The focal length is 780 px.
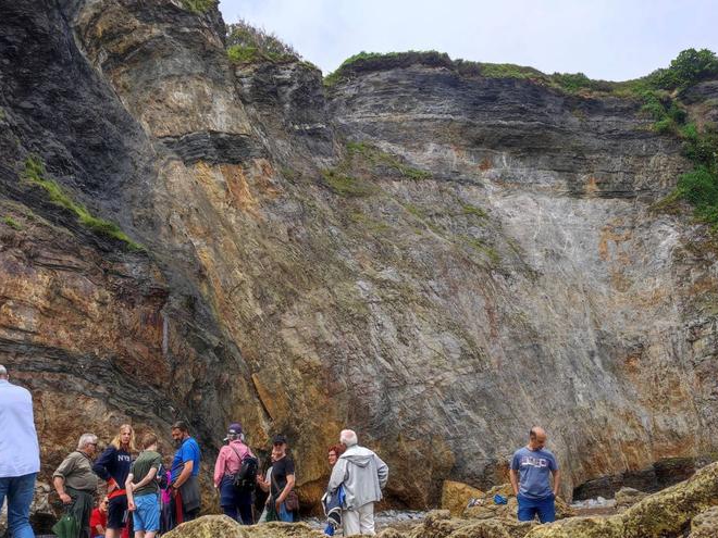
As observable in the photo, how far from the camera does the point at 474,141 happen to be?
3134 centimetres

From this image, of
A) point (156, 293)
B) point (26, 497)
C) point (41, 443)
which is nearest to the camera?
point (26, 497)

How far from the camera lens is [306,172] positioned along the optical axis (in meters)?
25.5

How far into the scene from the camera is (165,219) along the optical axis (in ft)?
65.2

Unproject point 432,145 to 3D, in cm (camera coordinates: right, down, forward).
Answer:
(292, -493, 3097)

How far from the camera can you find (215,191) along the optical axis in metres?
21.7

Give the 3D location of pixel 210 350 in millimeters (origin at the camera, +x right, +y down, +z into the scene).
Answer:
(-3156, 1737, 16777)

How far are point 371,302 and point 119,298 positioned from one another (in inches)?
343

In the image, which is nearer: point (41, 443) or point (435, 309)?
point (41, 443)

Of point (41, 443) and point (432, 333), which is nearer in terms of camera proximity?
point (41, 443)

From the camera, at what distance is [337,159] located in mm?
27894

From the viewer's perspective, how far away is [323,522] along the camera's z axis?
17356 millimetres

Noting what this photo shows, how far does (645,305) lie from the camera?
27.2 metres

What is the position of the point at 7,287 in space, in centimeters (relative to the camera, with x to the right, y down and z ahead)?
(-568, 30, 1287)

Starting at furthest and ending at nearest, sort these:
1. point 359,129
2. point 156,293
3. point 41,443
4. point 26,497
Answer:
point 359,129, point 156,293, point 41,443, point 26,497

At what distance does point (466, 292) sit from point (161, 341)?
38.3 ft

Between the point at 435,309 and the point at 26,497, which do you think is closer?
the point at 26,497

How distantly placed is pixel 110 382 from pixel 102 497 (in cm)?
234

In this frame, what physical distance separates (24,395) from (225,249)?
1268 centimetres

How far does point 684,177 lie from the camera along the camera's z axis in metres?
30.5

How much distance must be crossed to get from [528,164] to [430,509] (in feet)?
54.3

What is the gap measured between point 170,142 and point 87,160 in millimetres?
3986

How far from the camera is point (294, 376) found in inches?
762
